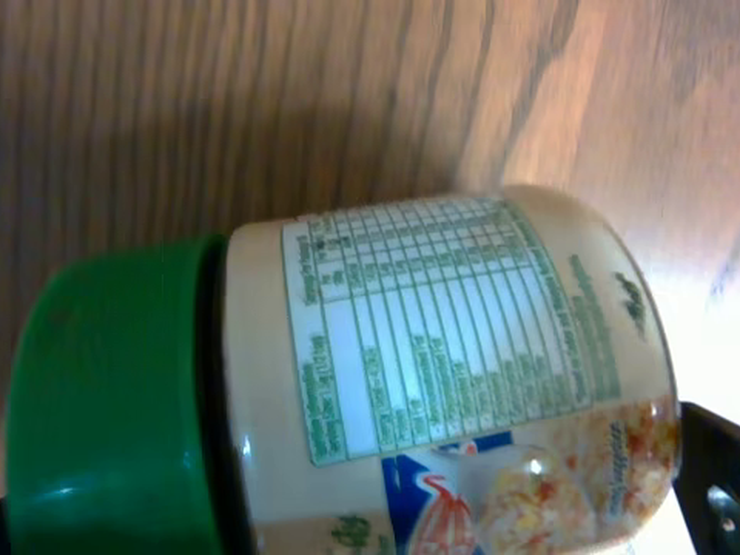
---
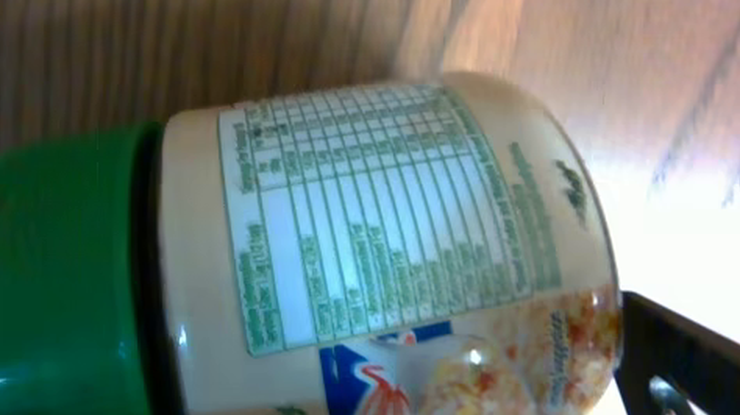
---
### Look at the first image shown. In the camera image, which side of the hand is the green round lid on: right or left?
left

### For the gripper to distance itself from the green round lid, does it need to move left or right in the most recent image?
right

